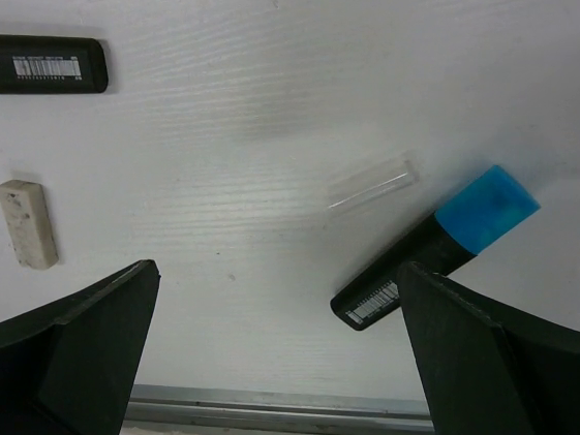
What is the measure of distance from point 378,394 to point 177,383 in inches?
5.37

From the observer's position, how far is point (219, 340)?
0.824ft

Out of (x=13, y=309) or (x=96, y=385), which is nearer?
(x=96, y=385)

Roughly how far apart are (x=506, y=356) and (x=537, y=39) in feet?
0.41

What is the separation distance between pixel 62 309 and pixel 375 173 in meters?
0.13

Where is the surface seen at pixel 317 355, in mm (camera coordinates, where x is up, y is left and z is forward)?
(-82, -16, 241)

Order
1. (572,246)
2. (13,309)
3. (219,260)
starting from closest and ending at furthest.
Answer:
(572,246) → (219,260) → (13,309)

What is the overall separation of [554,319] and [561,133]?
0.307ft

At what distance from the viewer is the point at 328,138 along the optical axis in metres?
0.18

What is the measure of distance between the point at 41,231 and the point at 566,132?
0.26 meters

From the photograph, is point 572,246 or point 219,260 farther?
point 219,260

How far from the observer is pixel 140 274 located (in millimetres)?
131

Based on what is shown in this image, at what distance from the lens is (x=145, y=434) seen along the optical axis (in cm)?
31.9

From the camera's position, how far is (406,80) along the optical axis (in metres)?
0.16

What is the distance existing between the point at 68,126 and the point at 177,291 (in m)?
0.11

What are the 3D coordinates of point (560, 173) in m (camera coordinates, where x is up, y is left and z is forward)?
(0.018, -0.110, 0.168)

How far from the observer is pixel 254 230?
0.21m

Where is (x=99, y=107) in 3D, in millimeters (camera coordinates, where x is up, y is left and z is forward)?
(53, 93, 193)

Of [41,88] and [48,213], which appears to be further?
[48,213]

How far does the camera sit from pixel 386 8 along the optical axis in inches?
6.00

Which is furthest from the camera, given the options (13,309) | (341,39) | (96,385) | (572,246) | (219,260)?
(13,309)

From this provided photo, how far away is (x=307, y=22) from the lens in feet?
0.52

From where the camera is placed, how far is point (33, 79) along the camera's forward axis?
179 millimetres
